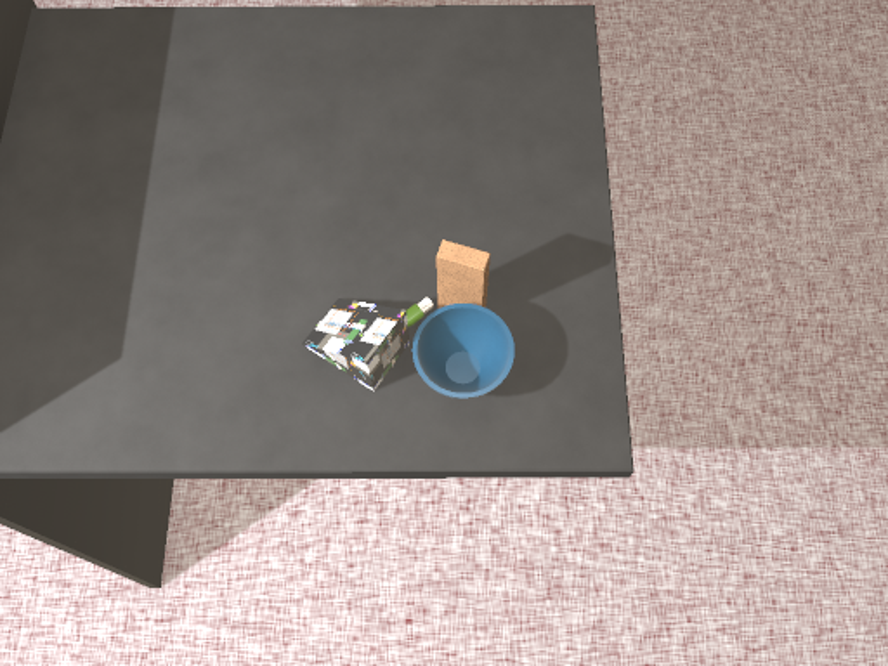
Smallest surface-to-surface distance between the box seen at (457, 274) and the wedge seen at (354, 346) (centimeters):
5.1
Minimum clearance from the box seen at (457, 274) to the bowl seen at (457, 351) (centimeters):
0.6
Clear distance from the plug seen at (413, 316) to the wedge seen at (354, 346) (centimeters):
1.2
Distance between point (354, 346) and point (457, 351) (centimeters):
12.0
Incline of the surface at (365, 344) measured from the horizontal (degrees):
41
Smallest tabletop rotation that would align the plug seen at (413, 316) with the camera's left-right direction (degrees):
40
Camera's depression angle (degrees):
67
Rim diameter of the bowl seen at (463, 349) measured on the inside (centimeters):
9.4
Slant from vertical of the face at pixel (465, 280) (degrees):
0
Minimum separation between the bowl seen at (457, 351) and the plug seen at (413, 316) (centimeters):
3.7
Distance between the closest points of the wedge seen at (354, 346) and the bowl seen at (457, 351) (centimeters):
1.3
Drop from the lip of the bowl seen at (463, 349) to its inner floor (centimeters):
5.1
